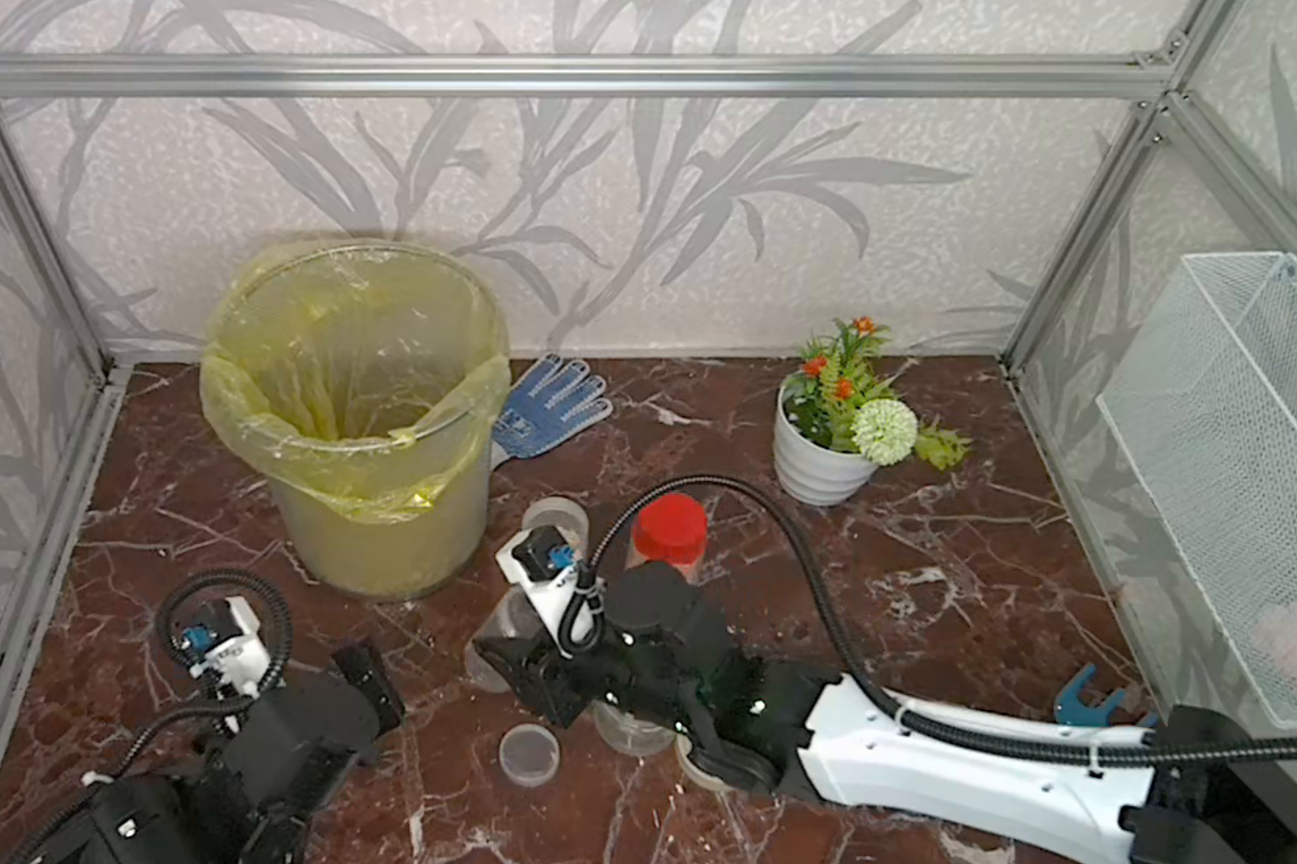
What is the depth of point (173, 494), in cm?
110.0
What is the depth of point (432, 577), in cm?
99.8
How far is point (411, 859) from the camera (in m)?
0.849
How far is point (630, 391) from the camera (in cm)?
120.2
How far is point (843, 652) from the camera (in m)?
0.590
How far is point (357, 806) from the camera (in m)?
0.882
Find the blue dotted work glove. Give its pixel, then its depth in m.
(556, 398), 1.185 m
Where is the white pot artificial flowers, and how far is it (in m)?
(835, 422), 0.986 m
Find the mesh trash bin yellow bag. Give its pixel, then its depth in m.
(369, 382), 1.019 m
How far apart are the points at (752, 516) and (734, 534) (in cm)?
3.2
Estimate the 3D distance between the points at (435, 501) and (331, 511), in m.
0.091
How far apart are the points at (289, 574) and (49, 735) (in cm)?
26.9
